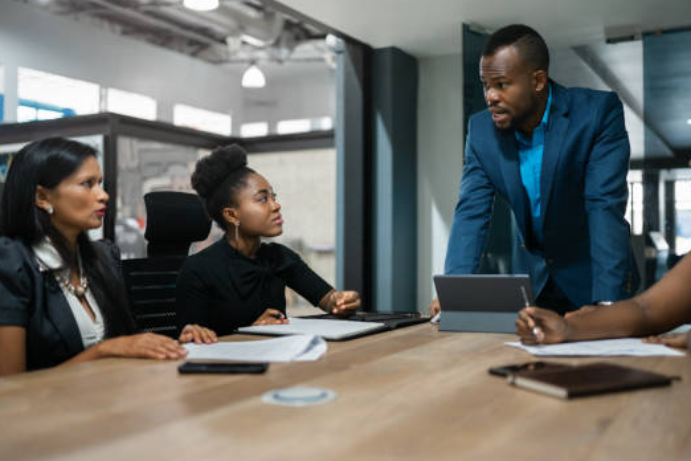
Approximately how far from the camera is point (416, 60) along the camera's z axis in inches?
218

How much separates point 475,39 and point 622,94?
2266mm

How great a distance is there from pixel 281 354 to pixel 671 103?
429cm

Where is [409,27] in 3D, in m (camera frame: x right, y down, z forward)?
(0.45, -1.43, 4.81)

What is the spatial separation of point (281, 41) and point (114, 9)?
82.0 inches

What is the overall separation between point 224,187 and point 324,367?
137cm

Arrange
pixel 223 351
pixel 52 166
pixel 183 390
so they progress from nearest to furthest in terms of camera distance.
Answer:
1. pixel 183 390
2. pixel 223 351
3. pixel 52 166

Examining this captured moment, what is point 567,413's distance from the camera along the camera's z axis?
0.92 meters

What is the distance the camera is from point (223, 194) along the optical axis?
2502mm

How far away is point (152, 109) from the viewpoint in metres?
9.79

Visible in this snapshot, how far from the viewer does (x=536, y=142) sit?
240cm

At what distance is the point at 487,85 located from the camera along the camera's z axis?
230cm

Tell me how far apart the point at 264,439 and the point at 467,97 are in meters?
4.20

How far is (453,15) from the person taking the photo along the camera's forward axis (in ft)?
15.0

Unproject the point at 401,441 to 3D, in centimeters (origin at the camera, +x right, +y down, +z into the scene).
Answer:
(7, 25, 79)

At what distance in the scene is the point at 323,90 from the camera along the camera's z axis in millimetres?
11658

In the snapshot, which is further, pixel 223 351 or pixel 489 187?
pixel 489 187

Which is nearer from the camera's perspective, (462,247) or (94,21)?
(462,247)

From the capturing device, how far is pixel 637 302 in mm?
1677

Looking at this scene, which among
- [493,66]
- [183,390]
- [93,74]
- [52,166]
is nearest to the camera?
[183,390]

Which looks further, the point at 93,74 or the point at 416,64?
the point at 93,74

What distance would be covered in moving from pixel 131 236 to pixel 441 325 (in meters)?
4.77

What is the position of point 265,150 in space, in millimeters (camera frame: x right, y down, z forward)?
(-736, -737, 6290)
